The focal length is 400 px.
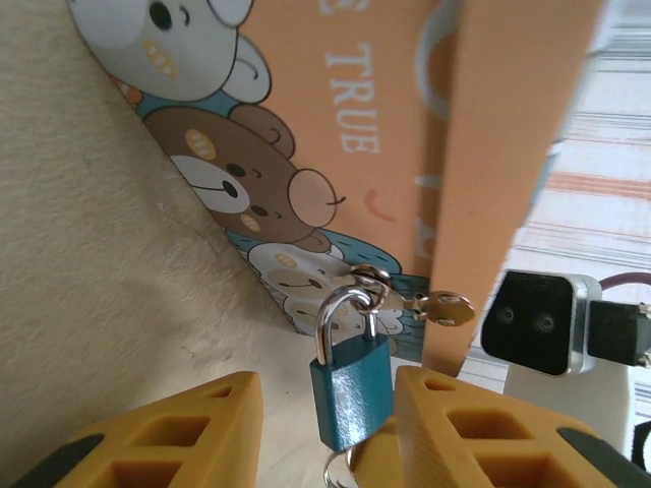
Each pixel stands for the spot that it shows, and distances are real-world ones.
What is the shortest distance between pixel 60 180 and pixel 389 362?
9.2 cm

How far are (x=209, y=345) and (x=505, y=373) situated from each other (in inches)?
24.55

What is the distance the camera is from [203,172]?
8.6 centimetres

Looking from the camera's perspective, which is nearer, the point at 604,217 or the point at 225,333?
the point at 225,333

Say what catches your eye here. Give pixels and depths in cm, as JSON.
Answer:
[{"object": "blue padlock", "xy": [351, 390], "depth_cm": 10.6}]

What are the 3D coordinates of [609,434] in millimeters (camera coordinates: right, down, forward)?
(116, 78, 158)

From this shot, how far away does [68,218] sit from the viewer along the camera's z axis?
0.067 metres

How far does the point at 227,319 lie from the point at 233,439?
0.057 metres

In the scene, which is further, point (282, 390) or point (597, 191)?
point (597, 191)

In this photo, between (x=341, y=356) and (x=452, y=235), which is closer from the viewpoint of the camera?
(x=452, y=235)

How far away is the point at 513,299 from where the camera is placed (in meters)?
0.178

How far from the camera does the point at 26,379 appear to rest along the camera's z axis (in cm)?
6.5

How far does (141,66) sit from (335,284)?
71 mm

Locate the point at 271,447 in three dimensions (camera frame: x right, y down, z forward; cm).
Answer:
(-2.3, 9.3, 17.7)

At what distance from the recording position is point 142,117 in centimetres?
7.6

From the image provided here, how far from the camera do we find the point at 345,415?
10.6cm

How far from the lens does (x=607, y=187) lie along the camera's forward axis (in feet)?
2.030

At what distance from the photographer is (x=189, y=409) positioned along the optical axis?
0.237 feet
